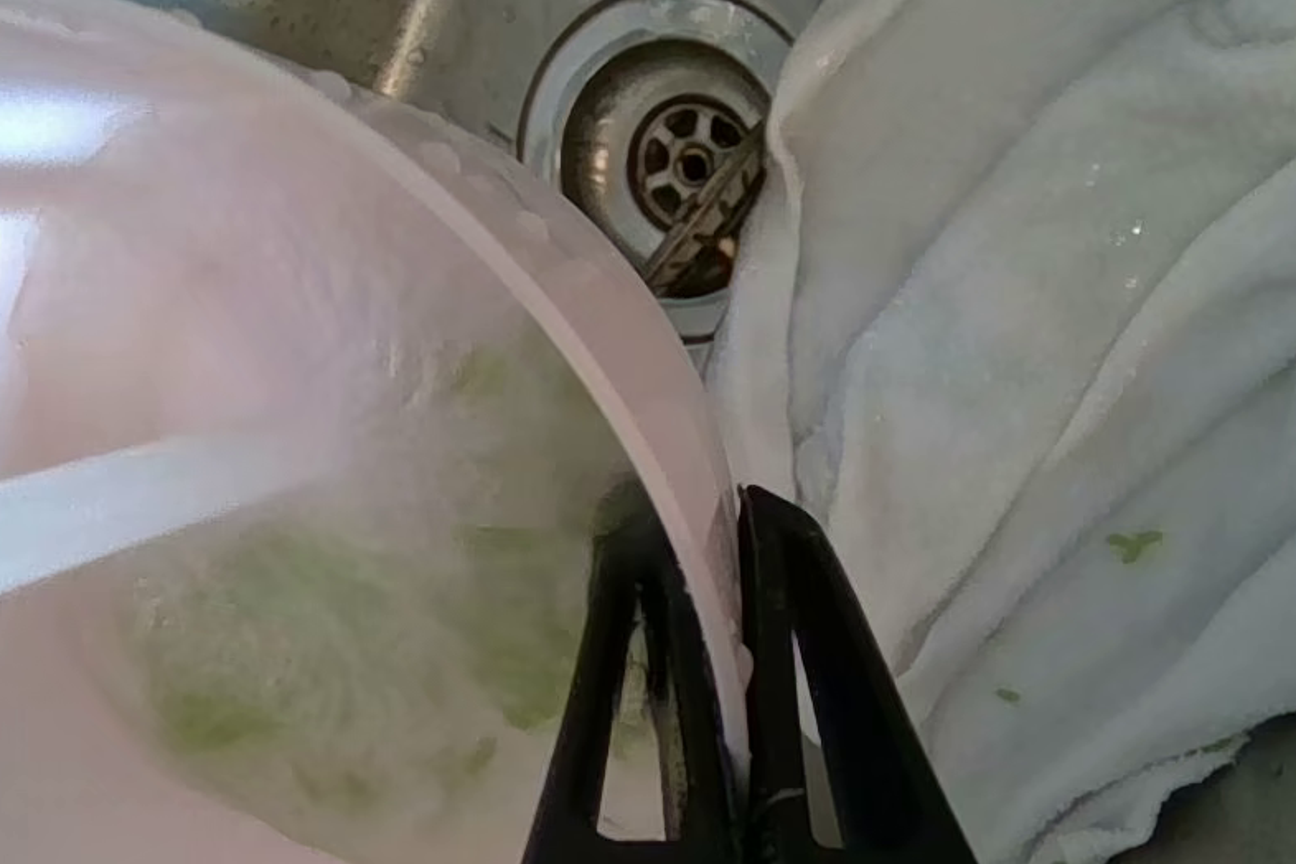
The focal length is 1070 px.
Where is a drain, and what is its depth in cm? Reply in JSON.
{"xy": [648, 96], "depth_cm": 37.3}
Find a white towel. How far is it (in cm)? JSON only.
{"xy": [1197, 310], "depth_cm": 28.7}
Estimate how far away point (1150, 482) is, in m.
0.315
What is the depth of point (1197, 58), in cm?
26.7
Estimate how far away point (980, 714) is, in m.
0.372
